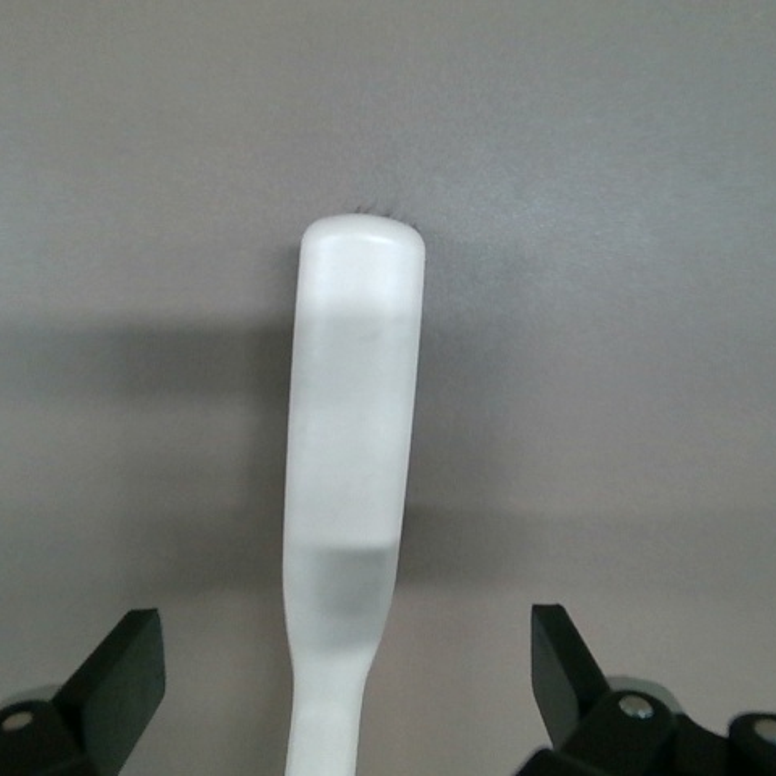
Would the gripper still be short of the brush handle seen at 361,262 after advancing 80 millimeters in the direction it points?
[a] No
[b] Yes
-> a
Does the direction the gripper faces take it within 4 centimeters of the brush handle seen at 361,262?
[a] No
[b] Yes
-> a
